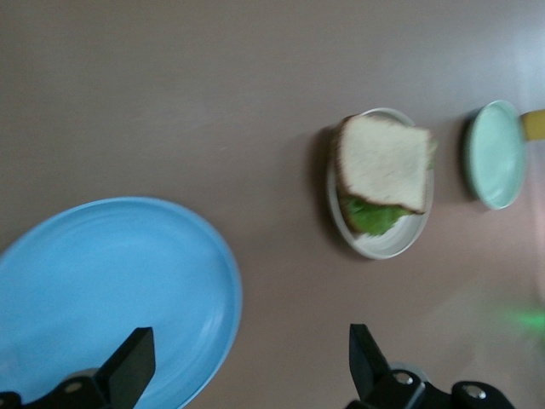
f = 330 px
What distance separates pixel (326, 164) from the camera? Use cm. 41.7 cm
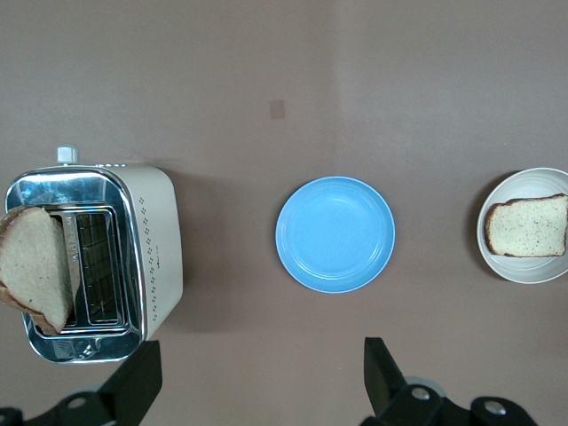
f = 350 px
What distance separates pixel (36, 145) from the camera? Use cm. 56.5 cm
